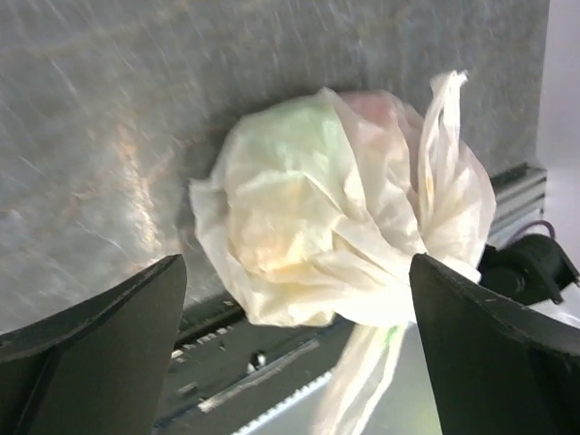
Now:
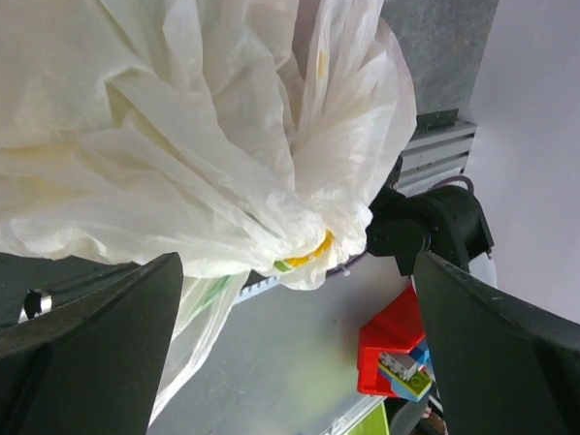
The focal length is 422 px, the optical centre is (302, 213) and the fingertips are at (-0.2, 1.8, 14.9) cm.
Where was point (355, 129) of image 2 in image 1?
[459, 222]
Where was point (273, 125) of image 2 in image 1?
[412, 231]
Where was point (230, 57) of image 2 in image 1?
[381, 197]
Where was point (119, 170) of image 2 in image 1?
[339, 272]
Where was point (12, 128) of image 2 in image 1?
[285, 259]
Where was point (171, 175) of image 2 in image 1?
[366, 271]
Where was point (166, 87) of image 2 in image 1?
[355, 223]
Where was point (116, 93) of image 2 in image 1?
[334, 233]
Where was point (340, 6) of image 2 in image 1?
[433, 145]
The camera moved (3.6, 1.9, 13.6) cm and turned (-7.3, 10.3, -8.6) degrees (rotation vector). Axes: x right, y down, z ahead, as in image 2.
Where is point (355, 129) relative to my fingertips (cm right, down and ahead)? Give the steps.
In image 1: (459, 222)
Lens distortion: small
Without the rotation = (459, 222) rotated by (7.3, -10.3, 8.6) degrees = (379, 186)
Disparity in y = 186 - 129 = 57 px
Pixels from centre = 186 - 213 = -27 px
Depth = (focal length * move down - pixels from centre * move ahead) / disparity = (422 * 1.9 - (-27) * 13.6) / 57 = (801.8 - (-367.2)) / 57 = 1169 / 57 = 20.5 cm
Right of the camera = (x - centre x) * depth / focal length = (355 - 302) * 20.5 / 422 = 2.6 cm
Down from the camera = (y - centre y) * depth / focal length = (129 - 213) * 20.5 / 422 = -4.1 cm
From the fingertips = (right, down, depth) - fingertips = (2.6, -4.1, 20.5) - (-0.2, 1.8, 14.9) = (2.8, -5.9, 5.6) cm
Would closing now pinch that exact spot? no
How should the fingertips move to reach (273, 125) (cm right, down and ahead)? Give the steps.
In image 1: (412, 231)
Lens distortion: small
Without the rotation = (412, 231) rotated by (7.3, -10.3, 8.6) degrees = (334, 188)
Disparity in y = 188 - 125 = 63 px
Pixels from centre = 188 - 213 = -25 px
Depth = (focal length * move down - pixels from centre * move ahead) / disparity = (422 * 1.9 - (-25) * 13.6) / 63 = (801.8 - (-340)) / 63 = 1141.8 / 63 = 18.1 cm
Right of the camera = (x - centre x) * depth / focal length = (273 - 302) * 18.1 / 422 = -1.2 cm
Down from the camera = (y - centre y) * depth / focal length = (125 - 213) * 18.1 / 422 = -3.8 cm
From the fingertips = (right, down, depth) - fingertips = (-1.2, -3.8, 18.1) - (-0.2, 1.8, 14.9) = (-1.0, -5.6, 3.2) cm
Would closing now pinch that exact spot? no
